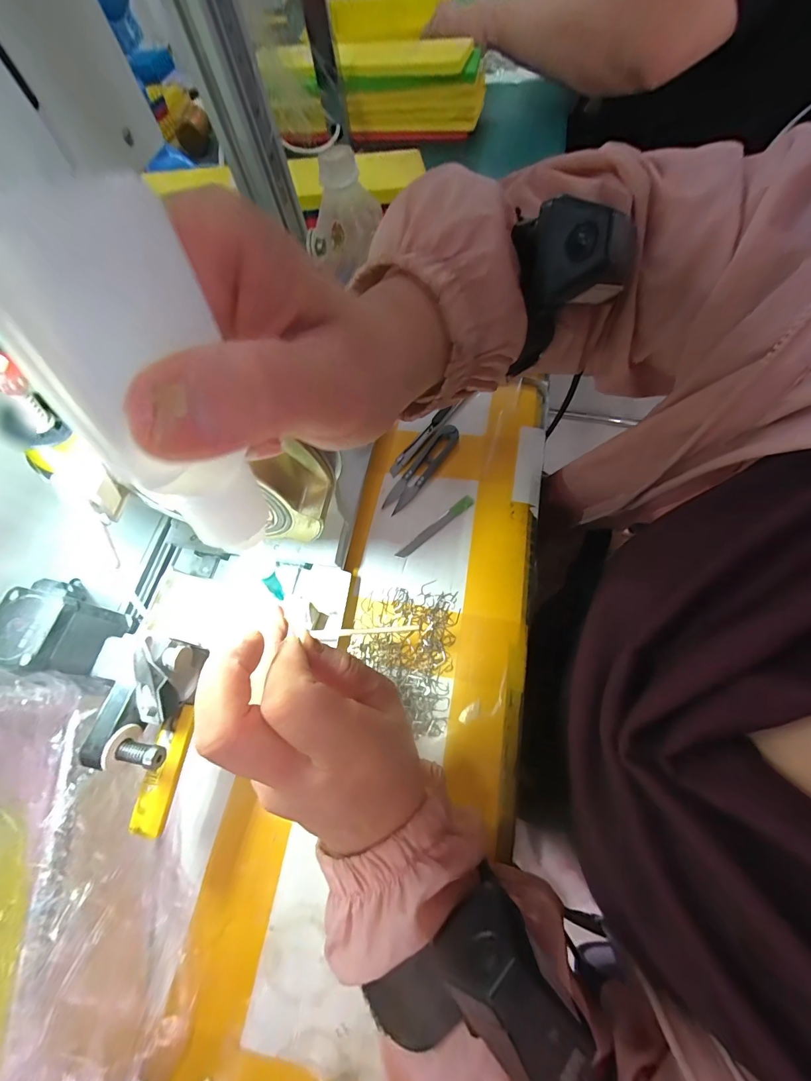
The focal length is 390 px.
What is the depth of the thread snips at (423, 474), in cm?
35.4
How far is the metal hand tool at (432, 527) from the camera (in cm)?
33.4
